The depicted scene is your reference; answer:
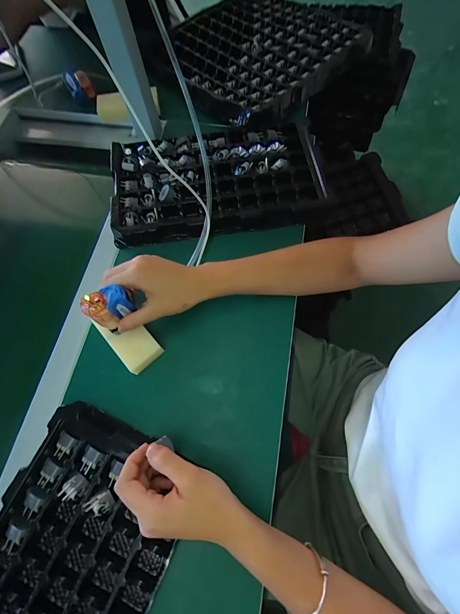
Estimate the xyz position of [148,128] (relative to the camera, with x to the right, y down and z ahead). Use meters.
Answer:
(-0.150, -0.327, 0.530)

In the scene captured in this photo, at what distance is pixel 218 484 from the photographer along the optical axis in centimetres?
29.4

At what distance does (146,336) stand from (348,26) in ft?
2.612

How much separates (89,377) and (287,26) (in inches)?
33.16

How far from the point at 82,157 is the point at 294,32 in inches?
21.55

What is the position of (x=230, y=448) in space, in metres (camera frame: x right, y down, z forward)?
(0.000, 0.180, 0.367)

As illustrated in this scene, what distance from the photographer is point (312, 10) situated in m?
0.696

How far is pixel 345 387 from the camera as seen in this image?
0.508 m

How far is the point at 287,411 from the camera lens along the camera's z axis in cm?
57.1

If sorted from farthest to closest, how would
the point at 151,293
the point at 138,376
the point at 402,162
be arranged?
1. the point at 402,162
2. the point at 138,376
3. the point at 151,293

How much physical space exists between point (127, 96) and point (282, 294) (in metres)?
0.427

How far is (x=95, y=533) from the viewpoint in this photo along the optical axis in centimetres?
33.8

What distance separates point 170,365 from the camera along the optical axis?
1.325 ft

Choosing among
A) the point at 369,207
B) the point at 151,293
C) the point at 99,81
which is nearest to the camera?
the point at 151,293

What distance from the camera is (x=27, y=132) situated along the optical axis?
645 millimetres

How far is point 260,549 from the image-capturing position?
0.904ft

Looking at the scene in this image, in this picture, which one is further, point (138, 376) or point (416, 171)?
point (416, 171)

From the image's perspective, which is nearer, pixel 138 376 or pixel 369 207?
pixel 138 376

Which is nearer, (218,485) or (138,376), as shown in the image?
(218,485)

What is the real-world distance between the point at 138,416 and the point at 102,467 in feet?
0.225

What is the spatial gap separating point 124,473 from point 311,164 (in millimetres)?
512

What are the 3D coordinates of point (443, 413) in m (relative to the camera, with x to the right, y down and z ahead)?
(0.163, 0.081, 0.221)

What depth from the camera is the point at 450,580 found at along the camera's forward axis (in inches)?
7.60
